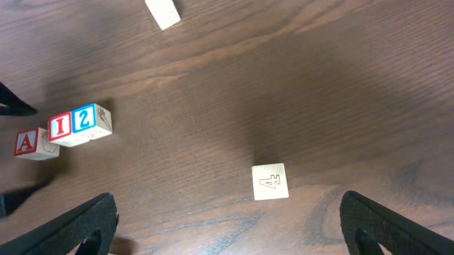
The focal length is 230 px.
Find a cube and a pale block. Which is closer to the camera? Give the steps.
Cube: at (64, 137), depth ≈ 25.4 cm
Pale block: at (171, 18), depth ≈ 30.4 cm
Comparison: 25.4 < 30.4
Closer: cube
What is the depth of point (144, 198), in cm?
24.9
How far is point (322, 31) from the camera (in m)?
0.274
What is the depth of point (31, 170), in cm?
28.3
